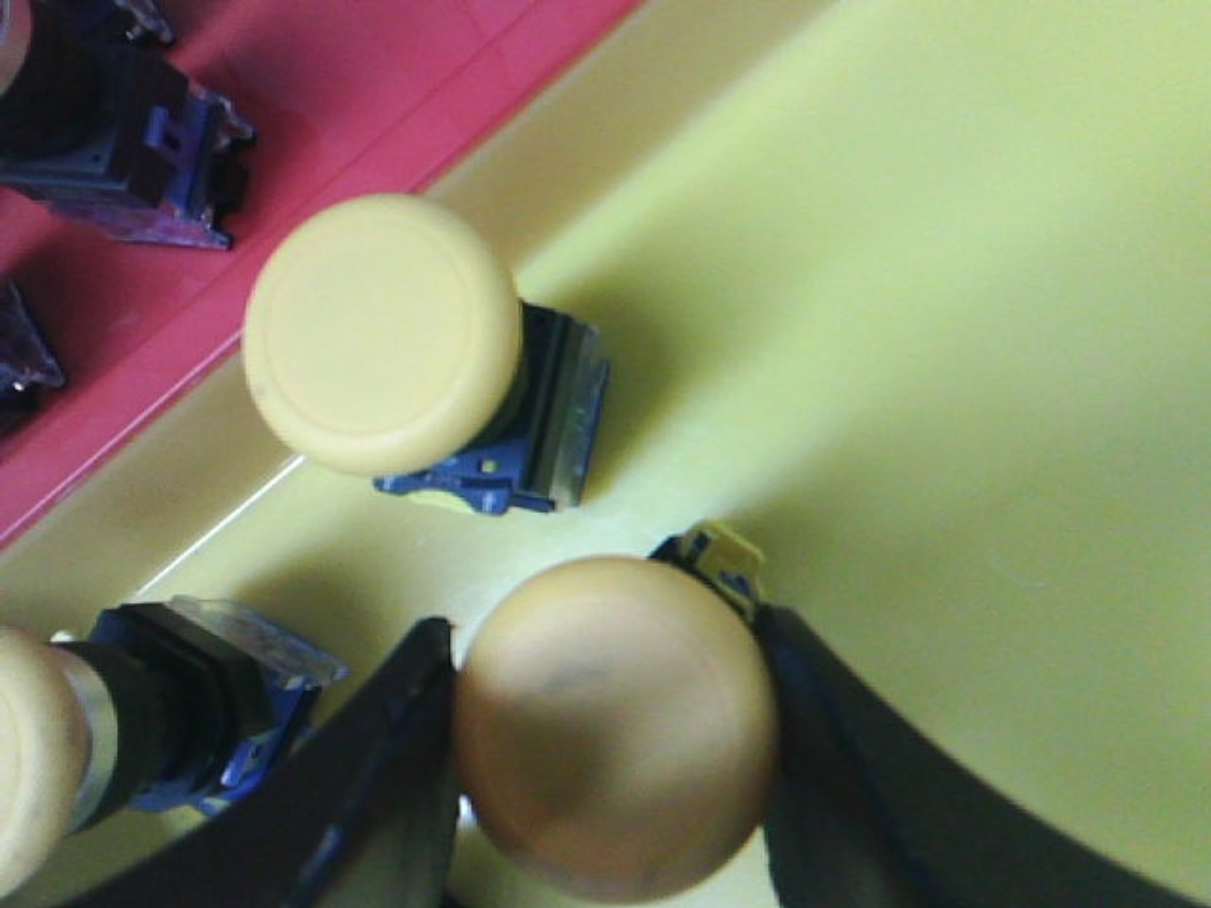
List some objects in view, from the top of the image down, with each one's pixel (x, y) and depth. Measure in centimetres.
- red plastic bin: [343, 99], 22.0 cm
- yellow plastic bin: [912, 301], 18.6 cm

